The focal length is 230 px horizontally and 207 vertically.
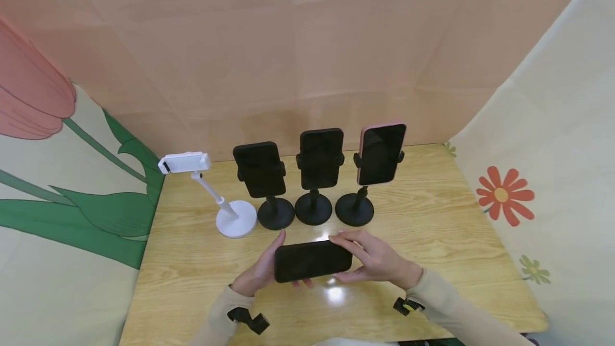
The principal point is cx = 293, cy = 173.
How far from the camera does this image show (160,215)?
72.8 cm

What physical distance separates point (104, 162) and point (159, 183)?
229 mm

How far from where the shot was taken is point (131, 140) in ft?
2.194

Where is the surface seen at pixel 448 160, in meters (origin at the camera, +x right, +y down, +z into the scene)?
(0.541, -0.052, 0.795)

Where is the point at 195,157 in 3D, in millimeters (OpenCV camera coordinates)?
(-165, -31, 385)

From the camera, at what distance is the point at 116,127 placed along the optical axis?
62.4 centimetres

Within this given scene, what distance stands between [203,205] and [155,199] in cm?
16.8

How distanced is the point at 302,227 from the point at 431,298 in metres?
0.366

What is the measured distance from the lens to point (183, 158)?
0.386 m

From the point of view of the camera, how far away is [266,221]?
27.28 inches

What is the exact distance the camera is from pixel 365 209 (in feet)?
2.233

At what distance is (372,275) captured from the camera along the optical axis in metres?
0.396

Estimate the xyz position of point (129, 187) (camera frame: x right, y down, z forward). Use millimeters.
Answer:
(-459, 44, 638)

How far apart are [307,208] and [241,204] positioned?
0.203 metres

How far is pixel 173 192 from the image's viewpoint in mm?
772

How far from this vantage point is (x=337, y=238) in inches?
15.70

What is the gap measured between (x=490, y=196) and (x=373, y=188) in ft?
1.034
